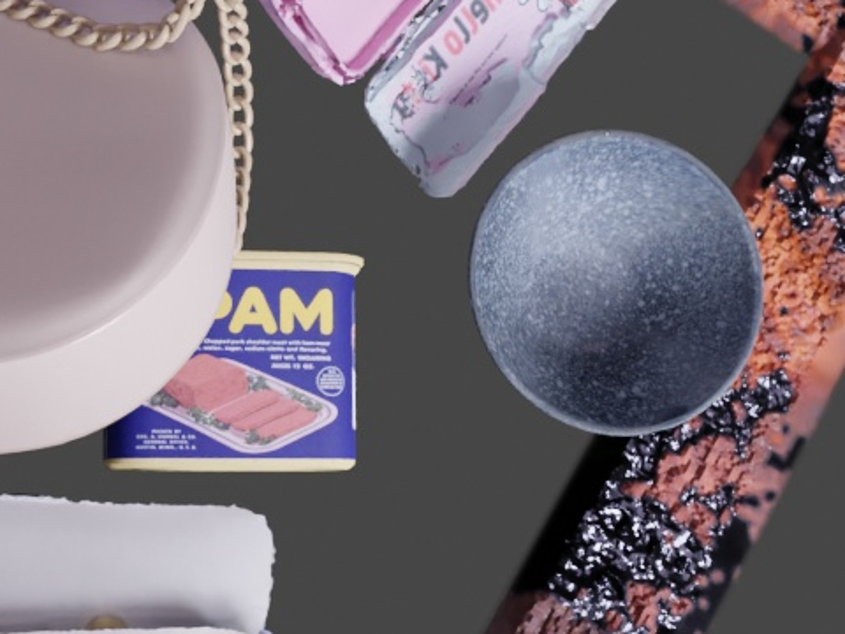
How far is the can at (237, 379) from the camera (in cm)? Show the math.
Edge pixels: (105, 431), (357, 429)
True size ≈ 11.1 cm
Size in the image = √((357 − 105)² + (431 − 429)²) = 252 px
Focal length ≈ 1620 px
Distance = focal length × true size ÷ size in the image = 1620 × 11.1 ÷ 252 = 71.4 cm
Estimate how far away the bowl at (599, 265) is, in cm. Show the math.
Edge pixels: (616, 130), (616, 436)
True size ≈ 14.0 cm
Size in the image = 436 − 130 = 306 px
Distance = focal length × true size ÷ size in the image = 1620 × 14.0 ÷ 306 = 74.1 cm
